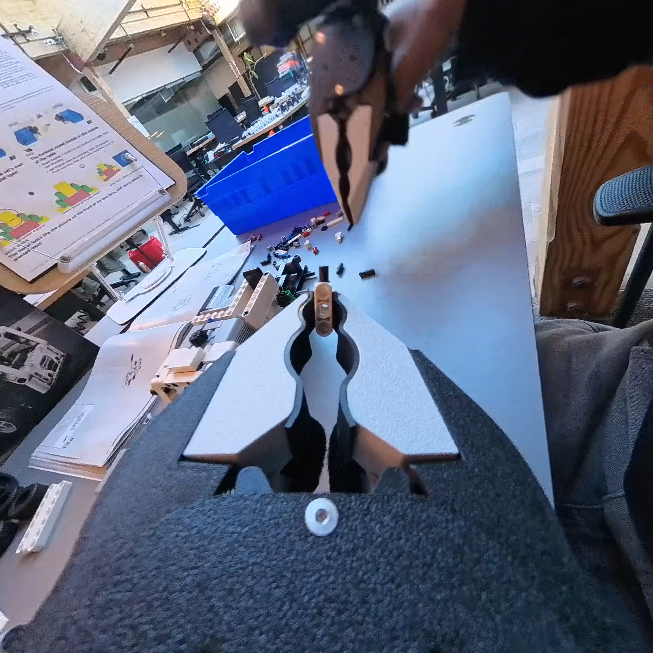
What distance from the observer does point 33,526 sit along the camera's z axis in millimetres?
242

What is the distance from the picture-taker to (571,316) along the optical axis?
35.29 inches

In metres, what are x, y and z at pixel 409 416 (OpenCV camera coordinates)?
(0.022, 0.024, 0.073)

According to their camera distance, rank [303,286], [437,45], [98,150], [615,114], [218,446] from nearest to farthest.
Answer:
[218,446] < [437,45] < [303,286] < [98,150] < [615,114]

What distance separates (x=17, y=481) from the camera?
310 mm

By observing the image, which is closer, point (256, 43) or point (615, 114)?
point (256, 43)

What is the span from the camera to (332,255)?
0.35 metres

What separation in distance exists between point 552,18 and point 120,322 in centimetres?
68.1

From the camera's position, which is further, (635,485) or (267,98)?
(267,98)

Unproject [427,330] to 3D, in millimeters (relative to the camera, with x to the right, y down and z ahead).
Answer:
(76, 3, 208)

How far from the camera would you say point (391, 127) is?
9.73 inches

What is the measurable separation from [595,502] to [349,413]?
0.28m

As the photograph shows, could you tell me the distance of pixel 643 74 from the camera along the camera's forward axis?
487 millimetres

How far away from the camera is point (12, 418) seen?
37.1 centimetres

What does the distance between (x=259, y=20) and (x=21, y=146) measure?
1.686ft

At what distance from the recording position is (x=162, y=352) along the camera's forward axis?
0.34 m

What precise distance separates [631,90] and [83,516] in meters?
1.01

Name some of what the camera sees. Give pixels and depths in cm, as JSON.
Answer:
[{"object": "open instruction booklet", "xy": [116, 388], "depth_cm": 34.7}, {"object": "blue bin", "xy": [268, 183], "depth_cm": 46.3}, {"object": "wooden stand", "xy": [176, 178], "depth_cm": 52.5}, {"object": "dark set box", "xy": [28, 360], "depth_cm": 39.4}, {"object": "black pin", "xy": [323, 273], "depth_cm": 13.1}]
